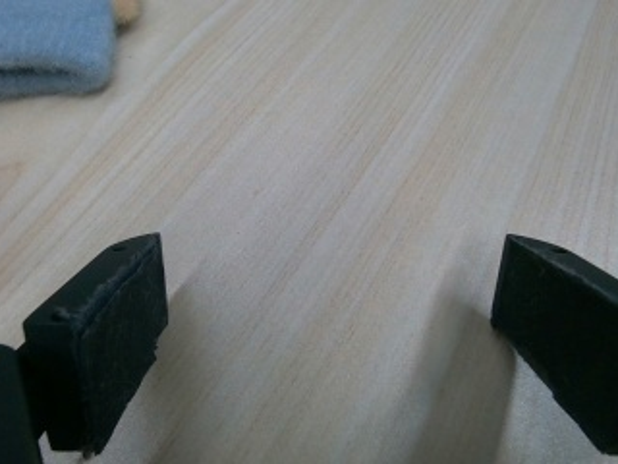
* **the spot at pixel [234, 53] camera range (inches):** 5.8
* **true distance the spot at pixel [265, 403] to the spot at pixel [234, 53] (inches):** 4.6
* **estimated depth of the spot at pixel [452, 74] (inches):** 5.8
